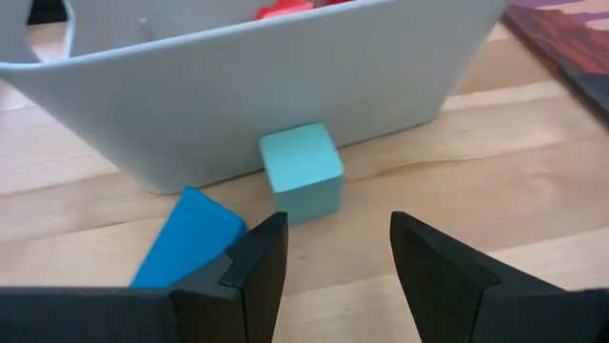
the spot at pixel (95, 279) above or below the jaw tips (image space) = below
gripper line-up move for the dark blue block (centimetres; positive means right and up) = -5.7, -1.2
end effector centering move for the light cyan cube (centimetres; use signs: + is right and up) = -1.2, +1.1
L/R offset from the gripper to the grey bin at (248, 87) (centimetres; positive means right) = -3.1
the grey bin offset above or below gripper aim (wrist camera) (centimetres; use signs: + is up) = +4.7
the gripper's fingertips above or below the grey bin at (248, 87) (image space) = below
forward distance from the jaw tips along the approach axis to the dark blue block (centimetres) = 1.2
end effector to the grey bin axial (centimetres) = 1.9
